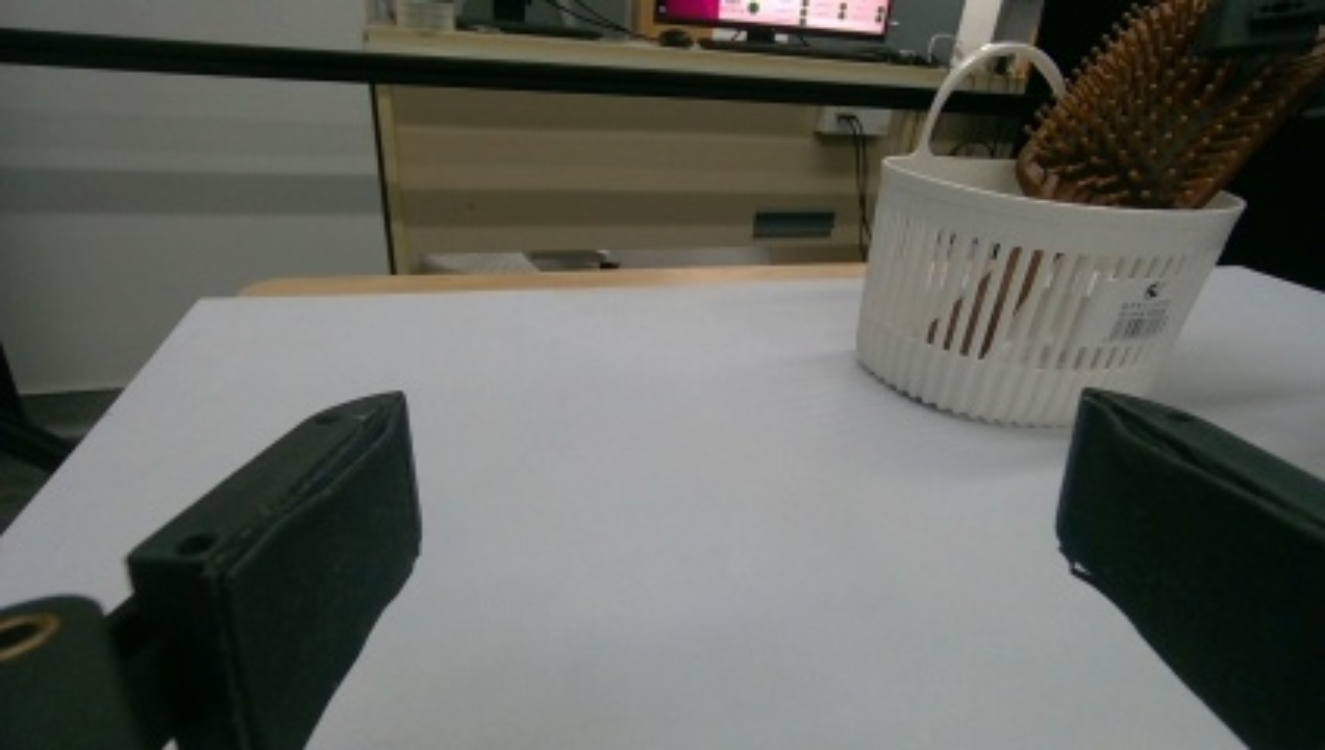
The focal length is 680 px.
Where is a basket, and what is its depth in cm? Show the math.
Pixel: (1001, 314)
Edges: (885, 161), (1161, 365)
Apparent size = √((1161 − 885)² + (365 − 161)²) = 343 px
Actual size ≈ 15.4 cm
Depth = focal length × actual size / apparent size = 680 × 15.4 / 343 = 30.5 cm
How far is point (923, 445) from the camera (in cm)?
28.7
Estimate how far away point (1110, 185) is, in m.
0.309
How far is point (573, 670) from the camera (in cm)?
17.4
